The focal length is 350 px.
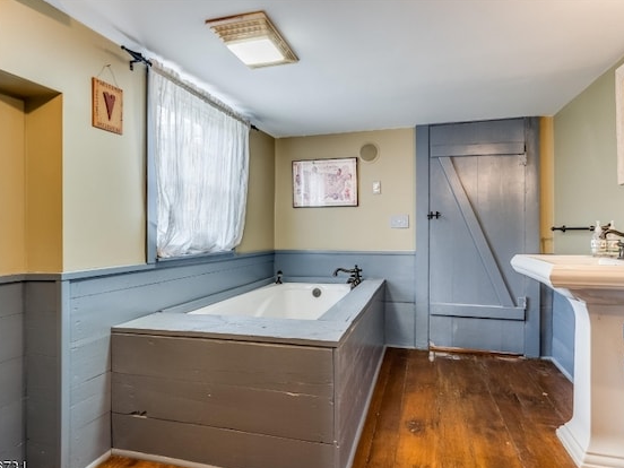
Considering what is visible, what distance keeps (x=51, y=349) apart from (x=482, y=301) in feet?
9.88

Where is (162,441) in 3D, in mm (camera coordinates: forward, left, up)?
(1699, 713, -993)

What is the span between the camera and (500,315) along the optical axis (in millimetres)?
2969

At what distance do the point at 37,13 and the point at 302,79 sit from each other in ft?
4.23

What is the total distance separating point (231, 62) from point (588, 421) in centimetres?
258

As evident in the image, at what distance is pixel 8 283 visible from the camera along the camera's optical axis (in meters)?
1.54

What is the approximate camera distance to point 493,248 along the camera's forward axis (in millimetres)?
2992

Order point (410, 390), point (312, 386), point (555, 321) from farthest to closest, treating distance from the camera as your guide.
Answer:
1. point (555, 321)
2. point (410, 390)
3. point (312, 386)

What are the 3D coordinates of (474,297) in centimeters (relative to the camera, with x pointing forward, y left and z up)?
(304, -145, -57)

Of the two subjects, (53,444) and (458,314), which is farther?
(458,314)

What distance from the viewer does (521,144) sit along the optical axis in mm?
2915

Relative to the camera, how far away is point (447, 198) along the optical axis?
3.10 meters

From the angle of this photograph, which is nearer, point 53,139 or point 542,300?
point 53,139

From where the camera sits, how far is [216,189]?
8.37ft

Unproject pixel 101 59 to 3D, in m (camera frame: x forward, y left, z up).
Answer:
(1.76, 1.03, 0.85)

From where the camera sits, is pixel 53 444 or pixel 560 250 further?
pixel 560 250

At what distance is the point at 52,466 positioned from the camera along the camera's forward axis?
5.09 ft

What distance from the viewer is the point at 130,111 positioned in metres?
1.92

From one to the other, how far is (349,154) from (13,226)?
2.55 metres

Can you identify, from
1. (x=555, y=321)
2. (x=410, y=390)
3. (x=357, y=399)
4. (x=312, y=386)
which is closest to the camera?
(x=312, y=386)

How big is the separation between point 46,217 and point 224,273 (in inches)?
50.7

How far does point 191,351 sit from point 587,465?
1896mm

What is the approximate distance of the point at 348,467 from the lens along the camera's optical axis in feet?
5.14
